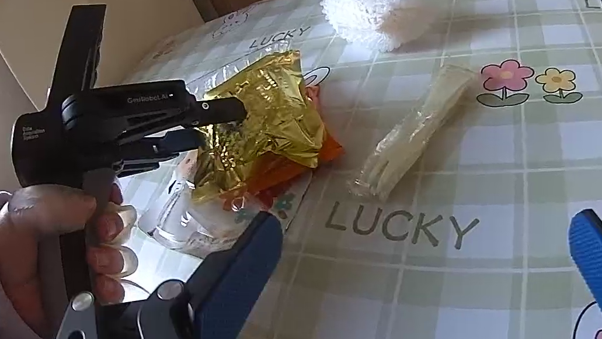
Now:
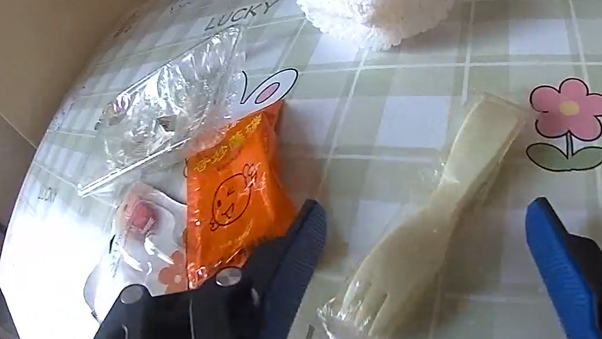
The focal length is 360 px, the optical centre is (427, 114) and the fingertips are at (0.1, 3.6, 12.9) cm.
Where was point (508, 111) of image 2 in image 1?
[463, 74]
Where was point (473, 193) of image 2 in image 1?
[440, 119]
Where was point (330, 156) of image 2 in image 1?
[354, 110]
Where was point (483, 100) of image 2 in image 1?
[449, 69]
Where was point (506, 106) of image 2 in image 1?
[462, 71]
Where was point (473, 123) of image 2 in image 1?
[440, 81]
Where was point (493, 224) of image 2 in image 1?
[454, 135]
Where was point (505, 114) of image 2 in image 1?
[461, 75]
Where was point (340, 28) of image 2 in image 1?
[360, 37]
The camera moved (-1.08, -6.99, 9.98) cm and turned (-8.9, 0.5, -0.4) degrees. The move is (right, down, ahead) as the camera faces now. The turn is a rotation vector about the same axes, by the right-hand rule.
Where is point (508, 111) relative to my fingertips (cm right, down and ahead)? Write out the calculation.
In image 1: (463, 74)
Lens distortion: small
With the camera's turn undone = (463, 74) rotated by (8.9, -0.5, 0.4) degrees = (461, 16)
Parallax in y = 16 − 111 = -95 px
Pixels from centre = 16 − 114 = -98 px
Depth = (focal length × move down − pixels from centre × move ahead) / parallax = (360 × (-6.99) − (-98) × 9.98) / (-95) = (-2516.4 − (-978.04)) / (-95) = -1538.36 / (-95) = 16.2 cm
Right of the camera = (x − centre x) × depth / focal length = (508 − 427) × 16.2 / 360 = 3.6 cm
Down from the camera = (y − centre y) × depth / focal length = (111 − 114) × 16.2 / 360 = -0.1 cm
From the fingertips = (right, down, depth) − fingertips = (3.6, -0.1, 16.2) − (0.1, 3.6, 12.9) = (3.5, -3.7, 3.3) cm
Would the fingertips close on that exact spot? no
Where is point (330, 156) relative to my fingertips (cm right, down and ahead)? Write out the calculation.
In image 1: (354, 110)
Lens distortion: small
With the camera's turn undone = (354, 110) rotated by (8.9, -0.5, 0.4) degrees = (350, 53)
Parallax in y = 53 − 156 = -103 px
Pixels from centre = 53 − 114 = -61 px
Depth = (focal length × move down − pixels from centre × move ahead) / parallax = (360 × (-6.99) − (-61) × 9.98) / (-103) = (-2516.4 − (-608.78)) / (-103) = -1907.62 / (-103) = 18.5 cm
Right of the camera = (x − centre x) × depth / focal length = (330 − 427) × 18.5 / 360 = -5.0 cm
Down from the camera = (y − centre y) × depth / focal length = (156 − 114) × 18.5 / 360 = 2.2 cm
From the fingertips = (right, down, depth) − fingertips = (-5.0, 2.2, 18.5) − (0.1, 3.6, 12.9) = (-5.1, -1.4, 5.6) cm
Would the fingertips close on that exact spot? no
